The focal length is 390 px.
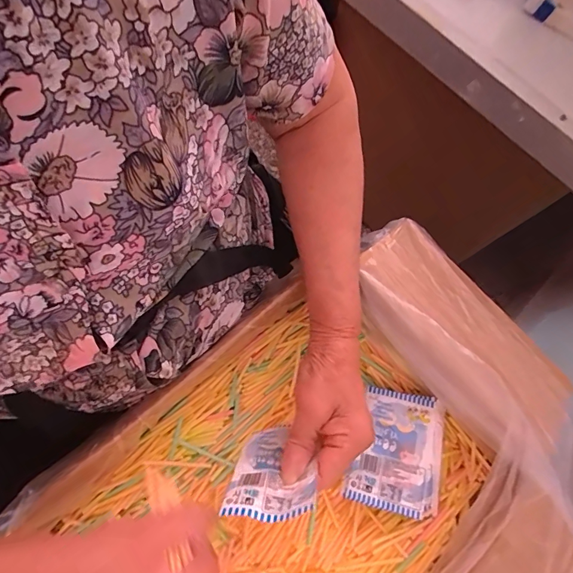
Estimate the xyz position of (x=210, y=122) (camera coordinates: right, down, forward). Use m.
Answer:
(-0.049, -0.106, 0.250)

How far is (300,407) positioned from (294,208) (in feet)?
0.552

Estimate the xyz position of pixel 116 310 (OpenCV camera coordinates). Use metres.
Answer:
(-0.109, 0.015, 0.247)

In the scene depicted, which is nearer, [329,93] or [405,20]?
[329,93]

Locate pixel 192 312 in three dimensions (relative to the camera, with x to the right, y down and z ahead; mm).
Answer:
(-75, 21, 311)

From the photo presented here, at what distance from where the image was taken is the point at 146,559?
0.812 ft

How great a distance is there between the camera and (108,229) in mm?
218

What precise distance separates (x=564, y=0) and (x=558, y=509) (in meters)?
0.566

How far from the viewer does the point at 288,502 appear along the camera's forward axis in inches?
10.43

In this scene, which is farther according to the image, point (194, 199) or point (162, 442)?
point (162, 442)

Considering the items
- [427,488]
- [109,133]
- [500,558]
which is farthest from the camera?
[427,488]

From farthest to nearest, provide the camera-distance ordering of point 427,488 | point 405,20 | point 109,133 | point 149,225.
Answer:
point 405,20
point 427,488
point 149,225
point 109,133

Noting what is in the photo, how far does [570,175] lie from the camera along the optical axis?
0.471 meters

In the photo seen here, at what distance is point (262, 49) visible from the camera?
0.246 metres

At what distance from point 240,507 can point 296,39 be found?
0.314 meters

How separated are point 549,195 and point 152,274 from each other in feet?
1.719

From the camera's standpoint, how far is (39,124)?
0.171 metres

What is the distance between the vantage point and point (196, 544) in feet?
0.915

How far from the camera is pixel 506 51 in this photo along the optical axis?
49.3 centimetres

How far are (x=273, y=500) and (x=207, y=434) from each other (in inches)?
4.85

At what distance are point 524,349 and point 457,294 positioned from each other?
0.085 metres

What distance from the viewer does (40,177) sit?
0.185 metres

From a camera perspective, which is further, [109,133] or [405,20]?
[405,20]
